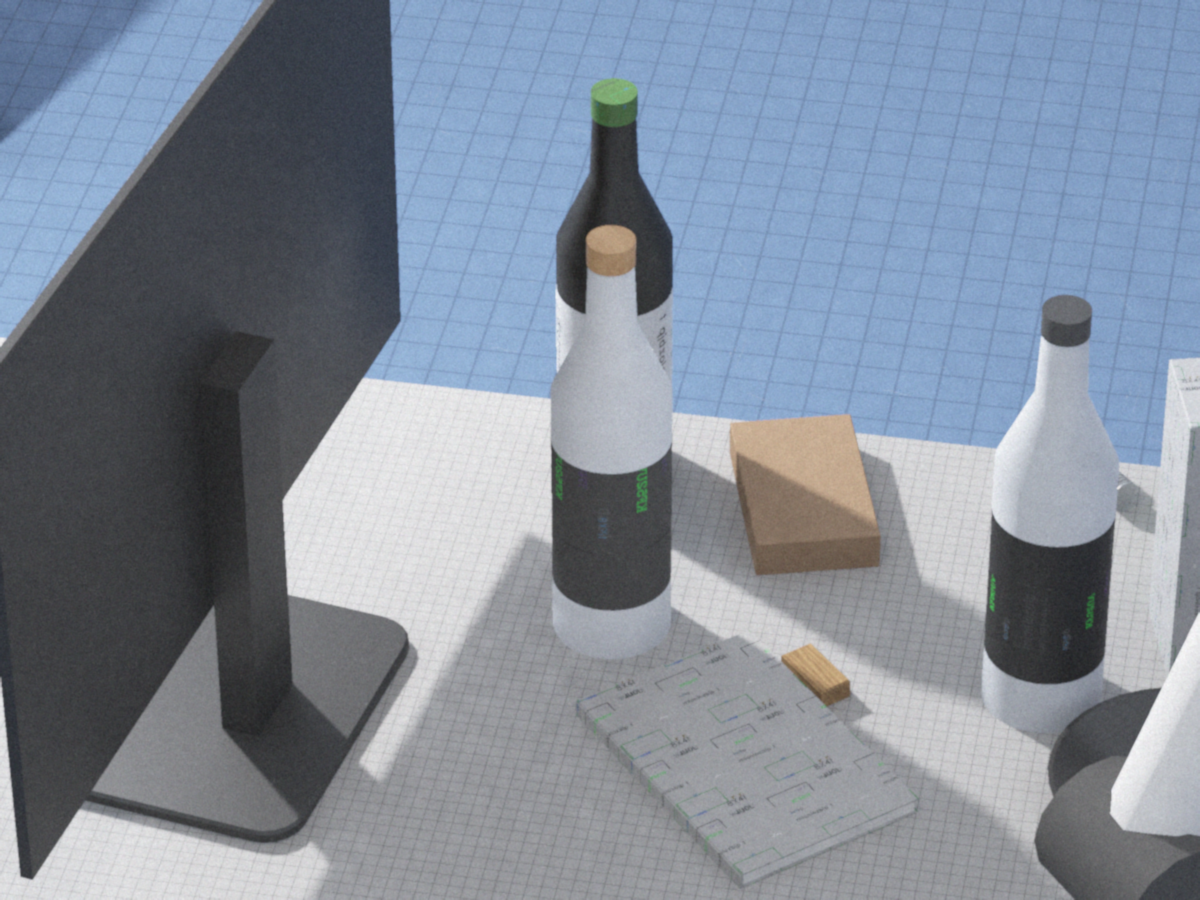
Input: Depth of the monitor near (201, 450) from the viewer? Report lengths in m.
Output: I'd say 3.01 m.
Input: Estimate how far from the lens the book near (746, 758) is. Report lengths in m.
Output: Looks like 3.12 m.
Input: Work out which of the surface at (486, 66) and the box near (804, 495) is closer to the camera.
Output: The box near (804, 495), by the look of it.
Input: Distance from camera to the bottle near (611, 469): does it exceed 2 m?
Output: Yep
